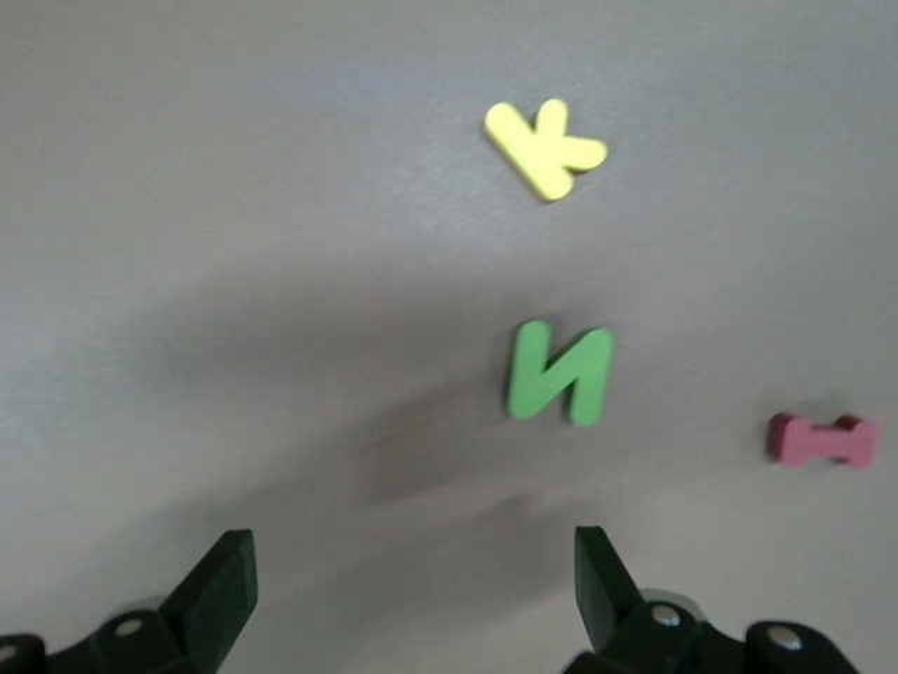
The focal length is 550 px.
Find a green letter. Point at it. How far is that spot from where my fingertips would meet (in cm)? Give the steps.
Where the fingertips would meet: pixel (416, 537), depth ≈ 16.4 cm
Green letter: pixel (578, 368), depth ≈ 17.2 cm
Ahead = object depth - fingertip depth = 17.2 - 16.4 = 0.8 cm
Right of the fingertips ≈ 5.1 cm
Down from the fingertips ≈ -5.0 cm
Straight-line distance = √(ahead² + right² + down²) = √(0.8² + 5.1² + (-5.0)²) = 7.2 cm
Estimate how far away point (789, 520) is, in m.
0.19
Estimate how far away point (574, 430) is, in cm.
18.3
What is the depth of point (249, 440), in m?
0.18
